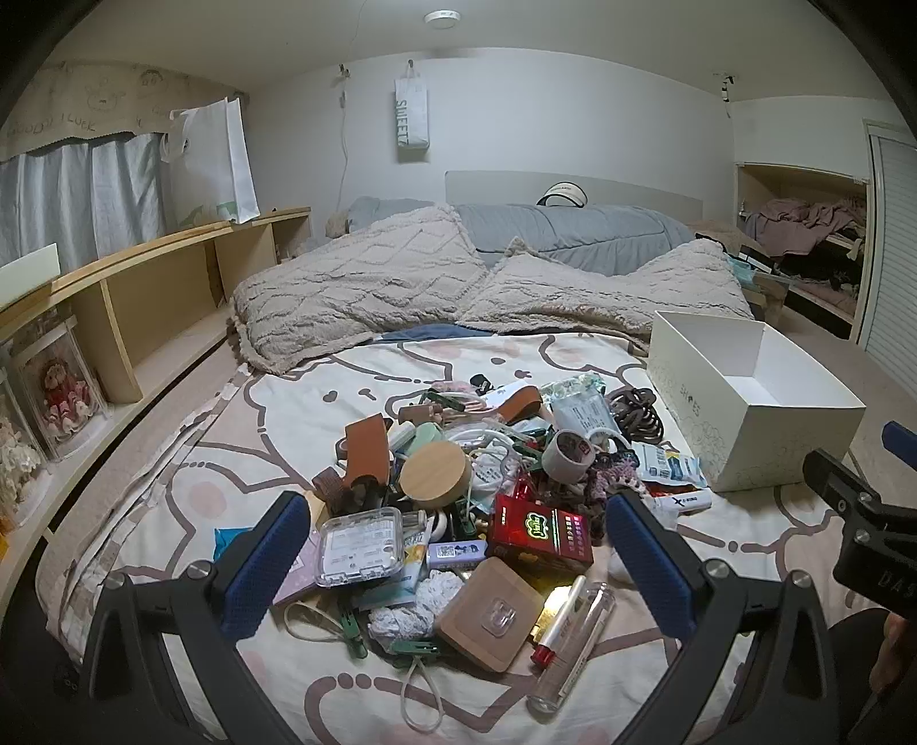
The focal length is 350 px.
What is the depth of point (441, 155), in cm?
111.9
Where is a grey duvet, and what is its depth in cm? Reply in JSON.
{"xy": [573, 229], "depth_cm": 95.5}
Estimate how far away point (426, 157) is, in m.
1.123
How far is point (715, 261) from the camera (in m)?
0.621
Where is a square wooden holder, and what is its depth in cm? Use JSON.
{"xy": [488, 613], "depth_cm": 21.2}
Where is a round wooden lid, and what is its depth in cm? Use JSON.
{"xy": [434, 475], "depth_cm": 30.9}
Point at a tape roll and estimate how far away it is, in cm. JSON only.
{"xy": [568, 455], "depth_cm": 31.6}
